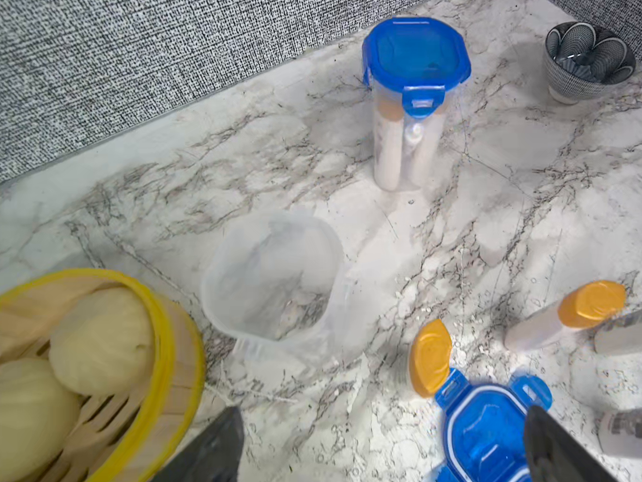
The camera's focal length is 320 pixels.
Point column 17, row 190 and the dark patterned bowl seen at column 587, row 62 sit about 27.8 in from each other.
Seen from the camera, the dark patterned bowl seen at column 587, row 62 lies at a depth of 15.0 in.
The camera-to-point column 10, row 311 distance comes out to 10.8 in.
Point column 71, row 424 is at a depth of 10.6 in.
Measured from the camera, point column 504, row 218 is 12.8 in away.
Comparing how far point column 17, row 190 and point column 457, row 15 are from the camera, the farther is point column 457, row 15.
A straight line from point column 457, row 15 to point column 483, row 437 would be 21.7 in long.
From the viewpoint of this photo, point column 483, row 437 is 9.7 in away.
